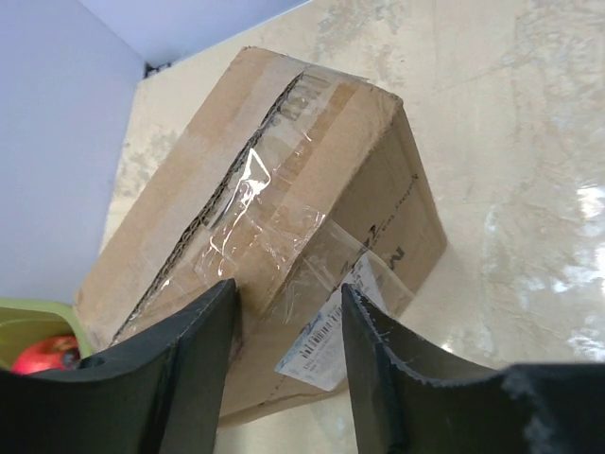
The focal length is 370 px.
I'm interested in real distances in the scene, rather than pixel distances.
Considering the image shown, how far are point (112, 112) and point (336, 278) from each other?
61.8 centimetres

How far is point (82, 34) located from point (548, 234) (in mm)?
728

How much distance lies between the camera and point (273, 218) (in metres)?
0.154

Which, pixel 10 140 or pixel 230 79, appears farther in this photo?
pixel 10 140

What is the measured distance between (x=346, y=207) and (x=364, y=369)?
74 millimetres

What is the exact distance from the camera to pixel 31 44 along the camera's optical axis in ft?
1.742

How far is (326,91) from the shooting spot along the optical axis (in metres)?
0.161

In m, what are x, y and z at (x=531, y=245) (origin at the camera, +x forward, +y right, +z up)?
(0.301, 0.184, -0.013)

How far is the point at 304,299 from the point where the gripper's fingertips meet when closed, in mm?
18

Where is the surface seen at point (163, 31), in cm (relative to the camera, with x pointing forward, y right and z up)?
(65.6, -26.2, 35.7)

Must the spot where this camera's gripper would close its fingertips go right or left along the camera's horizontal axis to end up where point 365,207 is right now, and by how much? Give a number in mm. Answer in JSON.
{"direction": "right", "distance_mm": 34}

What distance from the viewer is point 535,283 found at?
291mm

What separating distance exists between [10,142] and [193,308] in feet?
1.779

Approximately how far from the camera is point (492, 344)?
29.0 cm

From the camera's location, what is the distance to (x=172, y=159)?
0.628ft

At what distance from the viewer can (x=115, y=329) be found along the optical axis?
6.59 inches

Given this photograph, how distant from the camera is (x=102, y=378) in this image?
0.166 feet

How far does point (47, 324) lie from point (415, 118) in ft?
1.547

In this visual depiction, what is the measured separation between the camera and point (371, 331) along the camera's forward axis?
93 millimetres

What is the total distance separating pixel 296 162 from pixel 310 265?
0.144 ft

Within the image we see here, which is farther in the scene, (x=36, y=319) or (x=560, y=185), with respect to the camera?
(x=36, y=319)

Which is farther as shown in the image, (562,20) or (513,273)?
(562,20)

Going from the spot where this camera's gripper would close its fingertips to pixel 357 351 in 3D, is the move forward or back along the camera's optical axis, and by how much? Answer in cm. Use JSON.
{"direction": "back", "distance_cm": 4.4}

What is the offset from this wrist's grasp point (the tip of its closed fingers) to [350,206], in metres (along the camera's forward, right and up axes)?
(0.007, 0.026, 0.034)

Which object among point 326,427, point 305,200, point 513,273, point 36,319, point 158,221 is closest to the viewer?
point 305,200

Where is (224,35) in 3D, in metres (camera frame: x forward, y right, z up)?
(0.653, -0.150, 0.347)

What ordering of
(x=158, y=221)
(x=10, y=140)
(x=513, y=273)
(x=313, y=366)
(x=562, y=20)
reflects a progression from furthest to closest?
(x=10, y=140)
(x=562, y=20)
(x=513, y=273)
(x=313, y=366)
(x=158, y=221)
